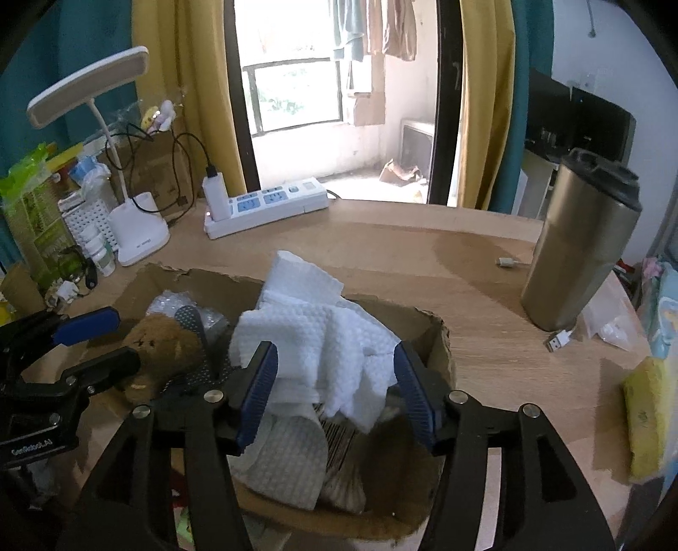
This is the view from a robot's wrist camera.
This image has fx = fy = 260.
Judging by eye, the white textured cloth located at x=322, y=338 is 15.0 centimeters from the camera.
Going straight from the white textured cloth located at x=322, y=338 to the dotted grey glove located at x=188, y=318 covers 11.5 centimeters.
Relative to the camera, the brown teddy bear located at x=163, y=343 sits at a depth of 14.9 centimeters.
From where the picture was taken, the dotted grey glove located at x=188, y=318 is about 18.4 centimeters away.
The scene depth at the white power strip located at x=271, y=208 is 35.6 centimeters.
The scene depth at the open cardboard box located at x=440, y=338 is 13.8 centimeters.
